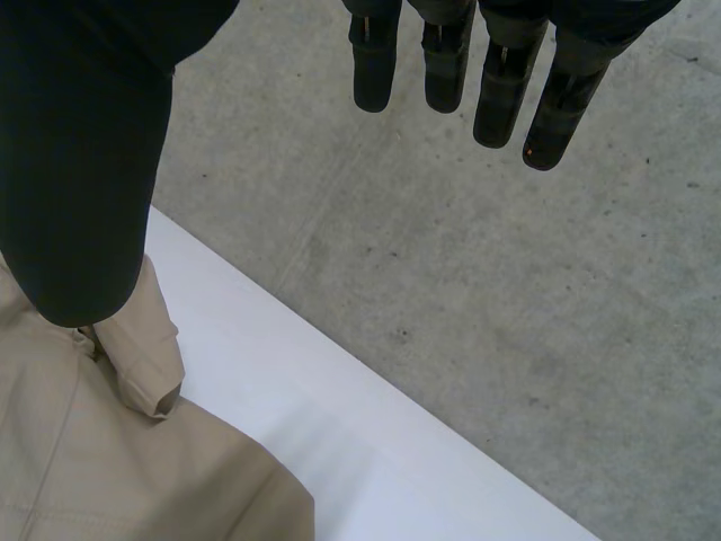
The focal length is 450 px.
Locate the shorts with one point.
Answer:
(123,452)

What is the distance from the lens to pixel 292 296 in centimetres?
72.5

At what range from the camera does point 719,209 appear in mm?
536

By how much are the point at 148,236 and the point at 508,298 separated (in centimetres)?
55.9

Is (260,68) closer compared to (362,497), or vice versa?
(362,497)

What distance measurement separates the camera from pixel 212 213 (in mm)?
756

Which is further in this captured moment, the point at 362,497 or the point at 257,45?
the point at 257,45

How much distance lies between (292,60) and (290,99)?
59 millimetres

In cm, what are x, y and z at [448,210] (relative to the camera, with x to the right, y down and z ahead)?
(13.1, -8.1, 63.3)

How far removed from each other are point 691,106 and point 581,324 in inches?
11.67

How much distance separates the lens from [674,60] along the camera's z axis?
0.53 metres

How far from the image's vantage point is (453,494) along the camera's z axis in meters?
0.55

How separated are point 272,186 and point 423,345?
0.34m

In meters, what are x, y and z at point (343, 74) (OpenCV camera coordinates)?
(-0.020, -0.286, 0.660)

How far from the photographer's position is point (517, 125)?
591 millimetres

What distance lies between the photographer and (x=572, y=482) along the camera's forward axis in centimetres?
62.2

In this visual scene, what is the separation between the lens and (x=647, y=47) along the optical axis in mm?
537
